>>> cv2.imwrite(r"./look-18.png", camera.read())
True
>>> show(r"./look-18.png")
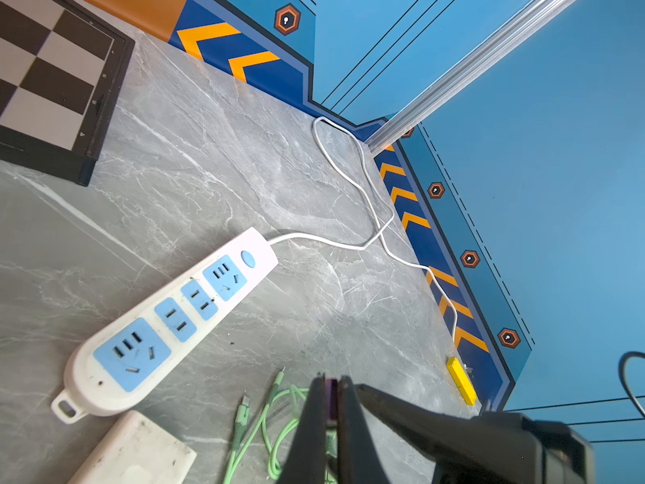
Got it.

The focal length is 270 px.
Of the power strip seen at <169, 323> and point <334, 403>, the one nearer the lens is point <334, 403>.
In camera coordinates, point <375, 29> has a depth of 51 cm.
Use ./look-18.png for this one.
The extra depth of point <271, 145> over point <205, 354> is 20 cm.
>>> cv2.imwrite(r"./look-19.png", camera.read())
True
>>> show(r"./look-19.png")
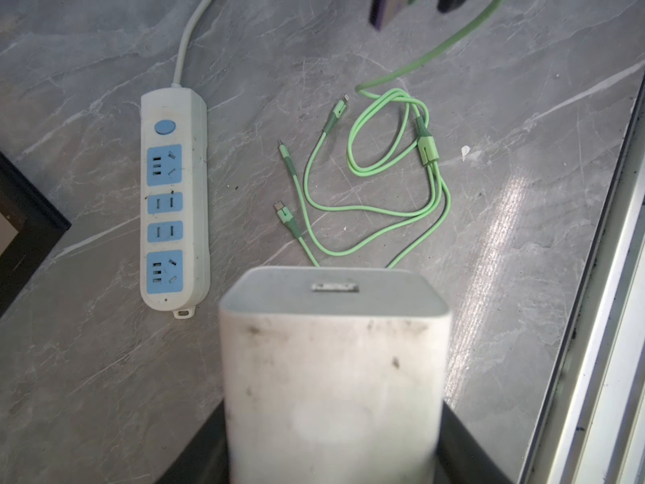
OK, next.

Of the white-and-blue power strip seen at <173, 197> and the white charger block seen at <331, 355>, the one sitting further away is the white-and-blue power strip.
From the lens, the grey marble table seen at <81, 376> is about 28 cm away.
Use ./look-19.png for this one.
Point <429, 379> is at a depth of 6 cm.
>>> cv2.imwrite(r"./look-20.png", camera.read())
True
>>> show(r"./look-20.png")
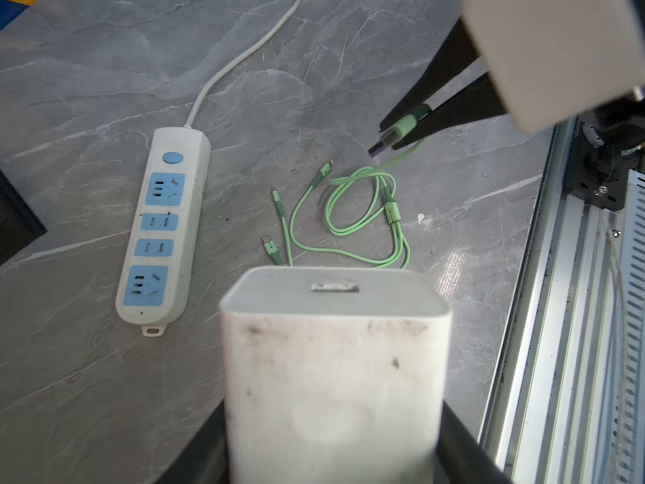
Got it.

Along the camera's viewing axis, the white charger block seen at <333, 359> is 6 cm out.
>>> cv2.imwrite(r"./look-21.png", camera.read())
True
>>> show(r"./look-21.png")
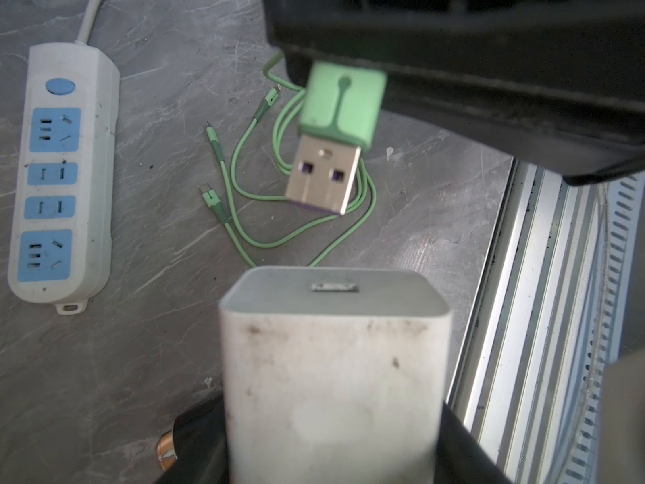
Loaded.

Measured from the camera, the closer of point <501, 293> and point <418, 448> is point <418, 448>.
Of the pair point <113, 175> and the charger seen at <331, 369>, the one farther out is point <113, 175>.
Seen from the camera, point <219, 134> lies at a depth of 25 cm.
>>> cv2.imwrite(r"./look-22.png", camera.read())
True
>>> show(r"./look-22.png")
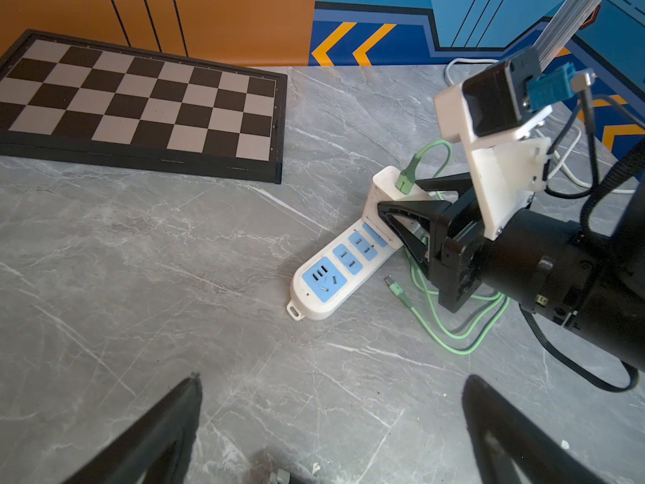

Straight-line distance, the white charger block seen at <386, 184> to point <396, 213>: 3 cm.
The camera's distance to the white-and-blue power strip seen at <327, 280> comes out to 27 cm.
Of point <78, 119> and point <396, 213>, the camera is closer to point <396, 213>.
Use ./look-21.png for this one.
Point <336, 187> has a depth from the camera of 5 cm.
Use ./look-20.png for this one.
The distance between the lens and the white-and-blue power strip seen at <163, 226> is 27 cm.
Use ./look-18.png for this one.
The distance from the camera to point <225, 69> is 48 cm.
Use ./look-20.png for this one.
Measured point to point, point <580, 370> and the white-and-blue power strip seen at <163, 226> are 44 cm apart.
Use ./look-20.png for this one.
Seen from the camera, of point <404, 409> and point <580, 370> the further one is point <580, 370>.
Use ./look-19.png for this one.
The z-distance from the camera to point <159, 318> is 27 cm.
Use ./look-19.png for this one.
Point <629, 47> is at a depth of 23 cm.
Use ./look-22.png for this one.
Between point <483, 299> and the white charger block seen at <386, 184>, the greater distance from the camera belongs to point <483, 299>.
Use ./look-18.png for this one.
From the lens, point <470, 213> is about 70 cm away.
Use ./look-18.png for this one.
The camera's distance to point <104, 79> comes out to 25 cm.
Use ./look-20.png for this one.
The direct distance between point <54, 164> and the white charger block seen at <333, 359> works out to 41 cm.
